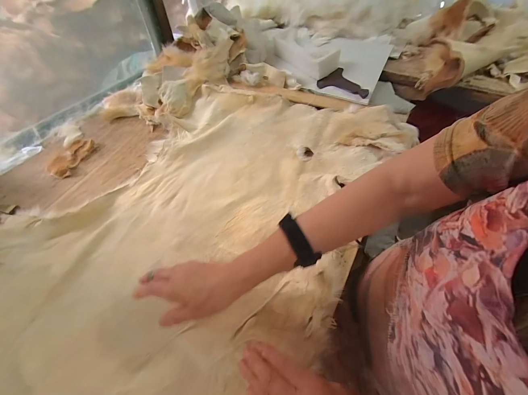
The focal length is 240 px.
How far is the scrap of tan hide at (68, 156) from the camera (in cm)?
59.8
